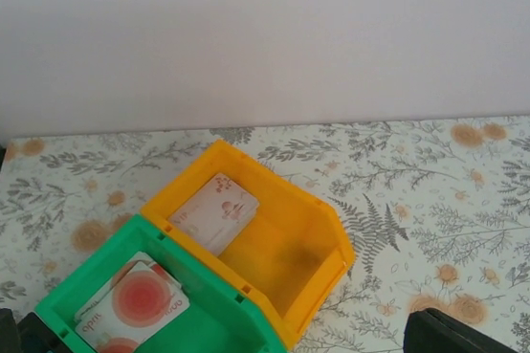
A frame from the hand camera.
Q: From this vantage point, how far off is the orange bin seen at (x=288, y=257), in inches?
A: 17 in.
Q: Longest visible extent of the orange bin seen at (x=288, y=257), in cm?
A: 18 cm.
